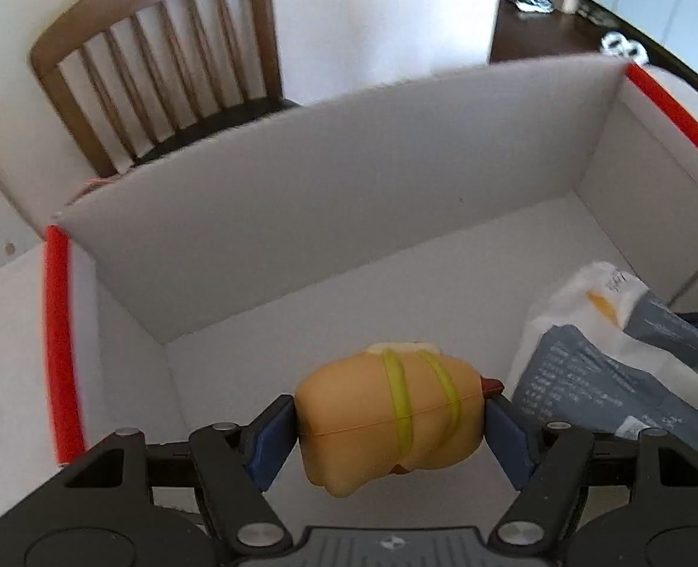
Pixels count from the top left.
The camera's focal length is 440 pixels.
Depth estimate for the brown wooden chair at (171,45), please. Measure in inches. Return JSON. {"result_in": 27.1}
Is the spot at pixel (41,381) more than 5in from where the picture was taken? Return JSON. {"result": true}
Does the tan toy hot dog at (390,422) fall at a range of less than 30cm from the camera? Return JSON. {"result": true}
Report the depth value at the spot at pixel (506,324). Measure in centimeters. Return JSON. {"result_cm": 21.1}
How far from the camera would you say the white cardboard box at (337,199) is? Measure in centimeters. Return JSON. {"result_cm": 17.6}
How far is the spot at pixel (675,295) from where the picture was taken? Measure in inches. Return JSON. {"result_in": 8.1}
